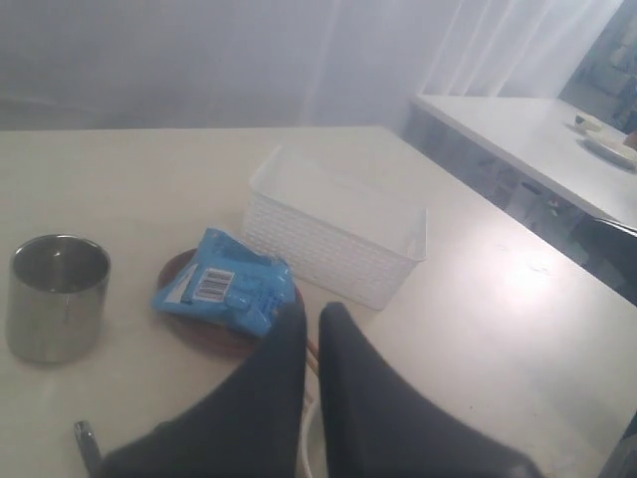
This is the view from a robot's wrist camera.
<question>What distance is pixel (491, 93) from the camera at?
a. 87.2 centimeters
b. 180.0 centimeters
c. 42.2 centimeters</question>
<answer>b.</answer>
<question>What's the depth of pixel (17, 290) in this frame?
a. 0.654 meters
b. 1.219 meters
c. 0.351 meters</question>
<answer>c.</answer>
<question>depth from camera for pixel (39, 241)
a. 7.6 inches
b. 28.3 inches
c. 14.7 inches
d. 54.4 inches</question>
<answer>c.</answer>
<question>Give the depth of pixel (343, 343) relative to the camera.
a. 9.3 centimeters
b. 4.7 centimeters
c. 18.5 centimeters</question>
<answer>a.</answer>
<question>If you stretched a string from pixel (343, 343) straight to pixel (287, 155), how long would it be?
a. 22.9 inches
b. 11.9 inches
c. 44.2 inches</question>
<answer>a.</answer>
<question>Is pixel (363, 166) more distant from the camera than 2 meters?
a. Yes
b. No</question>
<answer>b.</answer>
